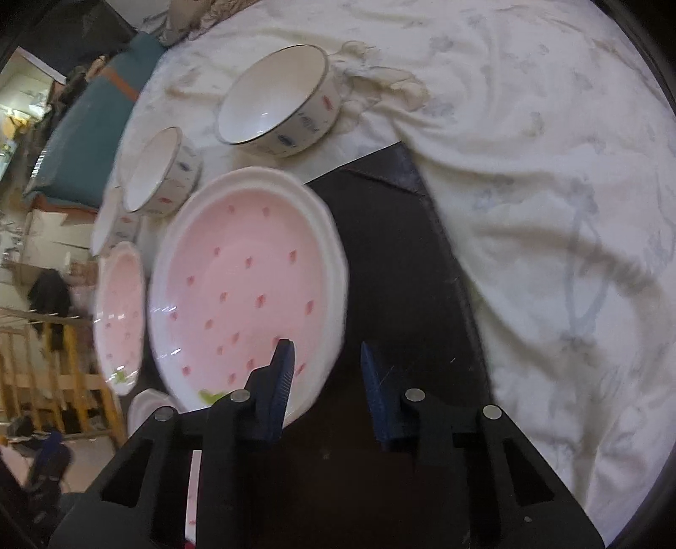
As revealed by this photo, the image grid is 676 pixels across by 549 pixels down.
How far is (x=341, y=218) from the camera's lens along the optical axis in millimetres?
172

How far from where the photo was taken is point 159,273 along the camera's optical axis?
209 mm

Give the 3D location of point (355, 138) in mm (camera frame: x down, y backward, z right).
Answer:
(-109, -178, 22)

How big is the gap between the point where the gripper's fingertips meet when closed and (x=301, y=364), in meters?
0.033

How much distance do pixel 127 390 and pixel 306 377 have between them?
0.253m

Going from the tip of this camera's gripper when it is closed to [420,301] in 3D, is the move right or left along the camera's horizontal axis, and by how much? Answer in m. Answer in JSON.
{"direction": "right", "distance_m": 0.052}

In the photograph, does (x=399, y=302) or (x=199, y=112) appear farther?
(x=199, y=112)

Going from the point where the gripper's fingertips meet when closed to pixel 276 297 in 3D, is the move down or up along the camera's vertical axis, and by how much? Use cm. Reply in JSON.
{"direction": "up", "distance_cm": 2.5}

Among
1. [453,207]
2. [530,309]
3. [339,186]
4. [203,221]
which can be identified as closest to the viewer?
[530,309]

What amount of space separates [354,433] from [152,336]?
0.198m

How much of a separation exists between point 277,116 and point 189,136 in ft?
0.592

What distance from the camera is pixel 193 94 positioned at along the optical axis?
11.63 inches

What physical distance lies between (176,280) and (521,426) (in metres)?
0.291

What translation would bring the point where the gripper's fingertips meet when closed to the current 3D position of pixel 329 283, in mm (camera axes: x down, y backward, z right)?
(-36, -7, 0)

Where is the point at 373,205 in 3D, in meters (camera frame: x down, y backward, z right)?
(-0.050, -0.164, 0.030)

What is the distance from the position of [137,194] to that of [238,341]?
9.43 inches

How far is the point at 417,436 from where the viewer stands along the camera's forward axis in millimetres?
63

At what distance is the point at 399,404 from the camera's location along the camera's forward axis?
76 millimetres

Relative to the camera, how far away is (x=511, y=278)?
11.6cm

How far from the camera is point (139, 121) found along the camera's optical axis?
399 mm

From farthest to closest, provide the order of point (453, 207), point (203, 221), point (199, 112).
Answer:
point (199, 112) > point (203, 221) > point (453, 207)

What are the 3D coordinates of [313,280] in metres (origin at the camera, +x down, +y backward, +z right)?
(-0.001, -0.163, -0.009)

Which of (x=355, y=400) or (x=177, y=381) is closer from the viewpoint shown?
(x=355, y=400)

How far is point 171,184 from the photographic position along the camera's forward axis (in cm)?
22.2

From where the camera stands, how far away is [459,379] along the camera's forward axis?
0.127 metres

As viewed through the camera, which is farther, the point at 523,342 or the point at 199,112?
the point at 199,112

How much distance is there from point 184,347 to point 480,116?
11.63 inches
